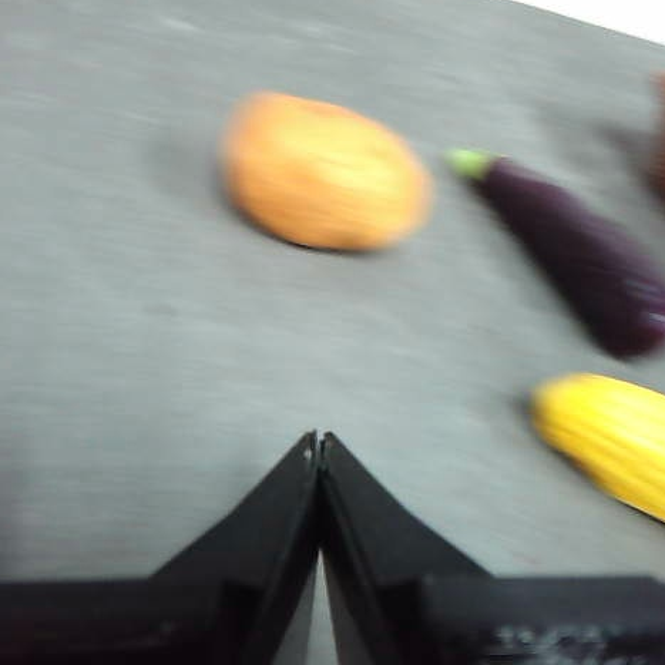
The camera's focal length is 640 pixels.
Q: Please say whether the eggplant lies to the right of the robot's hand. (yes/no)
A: yes
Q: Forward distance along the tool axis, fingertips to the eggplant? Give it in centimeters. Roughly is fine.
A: approximately 18 cm
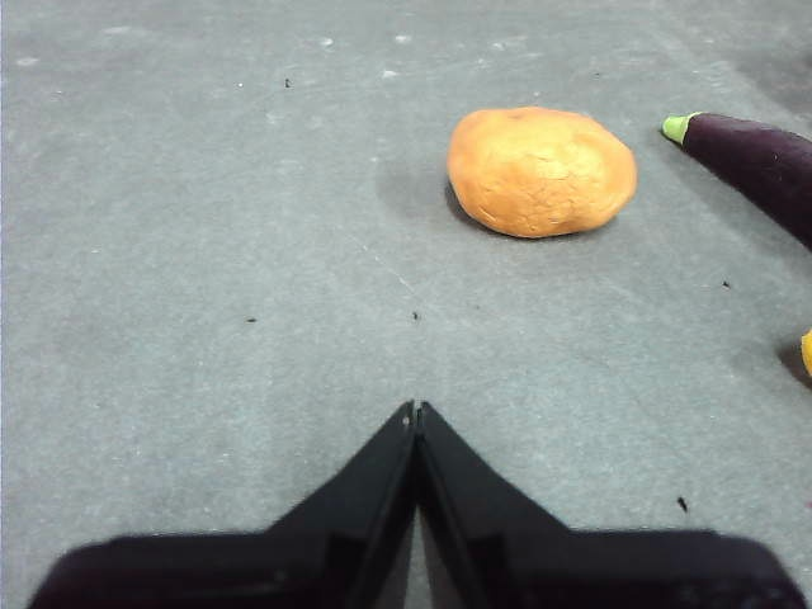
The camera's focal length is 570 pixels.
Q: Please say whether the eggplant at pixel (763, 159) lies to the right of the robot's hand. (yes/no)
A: yes
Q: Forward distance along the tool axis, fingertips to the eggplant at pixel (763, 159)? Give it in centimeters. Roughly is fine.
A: approximately 21 cm
